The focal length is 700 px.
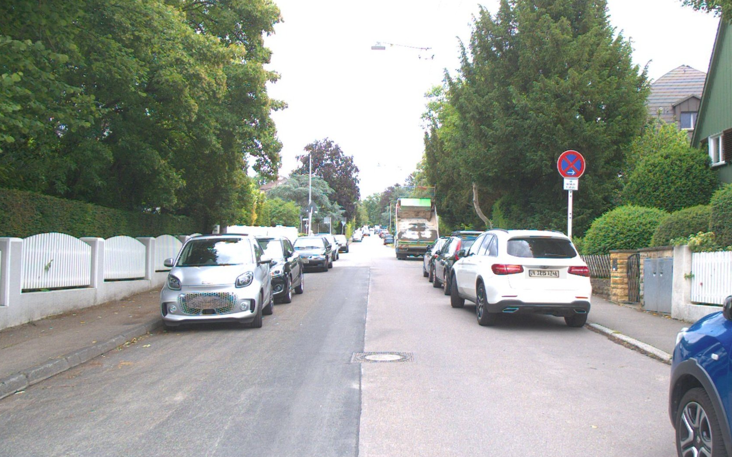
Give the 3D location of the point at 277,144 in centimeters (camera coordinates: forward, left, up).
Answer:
(1911, 239, 217)

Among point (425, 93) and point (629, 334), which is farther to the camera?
point (425, 93)

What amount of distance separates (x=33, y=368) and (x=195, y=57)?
8.18 metres

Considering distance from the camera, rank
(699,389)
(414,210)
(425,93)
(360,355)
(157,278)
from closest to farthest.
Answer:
(699,389), (360,355), (157,278), (425,93), (414,210)

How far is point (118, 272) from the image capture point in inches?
631

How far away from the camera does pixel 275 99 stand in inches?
837

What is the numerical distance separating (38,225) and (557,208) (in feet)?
61.4

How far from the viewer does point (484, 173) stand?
26.3m

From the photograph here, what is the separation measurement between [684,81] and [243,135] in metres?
30.9

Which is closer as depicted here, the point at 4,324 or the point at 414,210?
the point at 4,324

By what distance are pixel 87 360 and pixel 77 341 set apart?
1.26 m

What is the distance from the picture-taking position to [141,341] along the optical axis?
1095 centimetres

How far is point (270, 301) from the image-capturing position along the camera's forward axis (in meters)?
13.5

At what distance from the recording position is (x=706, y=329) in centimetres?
446

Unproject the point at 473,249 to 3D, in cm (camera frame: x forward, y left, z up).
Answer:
(1424, -219, -42)

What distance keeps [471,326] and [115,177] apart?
507 inches

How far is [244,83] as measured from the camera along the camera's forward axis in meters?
18.6

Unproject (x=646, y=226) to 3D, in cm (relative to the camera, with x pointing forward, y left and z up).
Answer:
(1835, -746, 6)

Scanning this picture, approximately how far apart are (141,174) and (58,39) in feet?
37.1

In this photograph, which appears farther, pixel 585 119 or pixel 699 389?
pixel 585 119

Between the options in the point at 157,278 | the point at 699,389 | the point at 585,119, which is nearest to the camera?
the point at 699,389

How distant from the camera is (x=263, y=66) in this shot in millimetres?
18428

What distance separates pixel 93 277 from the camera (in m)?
14.5
